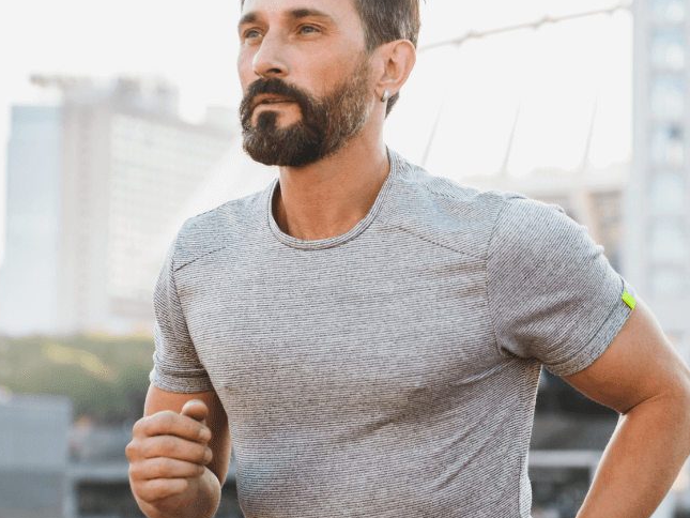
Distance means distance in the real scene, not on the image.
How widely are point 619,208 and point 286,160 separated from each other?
67.0m

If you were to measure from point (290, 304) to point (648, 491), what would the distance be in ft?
1.82

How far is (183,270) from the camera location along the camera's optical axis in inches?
78.9

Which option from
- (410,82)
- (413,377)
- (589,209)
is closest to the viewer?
(413,377)

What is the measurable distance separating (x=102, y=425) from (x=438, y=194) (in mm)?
69985

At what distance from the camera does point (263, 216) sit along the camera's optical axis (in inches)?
77.7

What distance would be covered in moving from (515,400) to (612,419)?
48.2m

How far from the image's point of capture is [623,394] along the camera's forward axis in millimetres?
1865

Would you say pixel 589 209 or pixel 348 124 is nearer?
pixel 348 124

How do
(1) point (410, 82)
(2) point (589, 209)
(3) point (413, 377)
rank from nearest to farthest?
1. (3) point (413, 377)
2. (1) point (410, 82)
3. (2) point (589, 209)

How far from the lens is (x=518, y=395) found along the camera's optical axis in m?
1.90

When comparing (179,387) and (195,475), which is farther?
(179,387)

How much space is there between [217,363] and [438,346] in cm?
32

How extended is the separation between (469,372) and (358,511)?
234 mm

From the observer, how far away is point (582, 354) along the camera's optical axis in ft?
5.95

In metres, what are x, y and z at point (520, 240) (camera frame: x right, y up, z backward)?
(0.24, 0.03, -1.81)

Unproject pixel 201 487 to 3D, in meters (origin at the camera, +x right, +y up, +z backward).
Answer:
(-0.20, -0.31, -1.88)

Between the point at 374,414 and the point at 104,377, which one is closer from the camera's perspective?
the point at 374,414

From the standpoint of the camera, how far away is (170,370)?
2.09 meters

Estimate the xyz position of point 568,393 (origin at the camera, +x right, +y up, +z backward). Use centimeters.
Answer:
(855, -514, -5146)

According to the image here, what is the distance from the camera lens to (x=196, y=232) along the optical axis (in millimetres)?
2043

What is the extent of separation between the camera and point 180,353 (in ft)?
6.78

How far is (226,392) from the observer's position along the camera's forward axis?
1897 mm
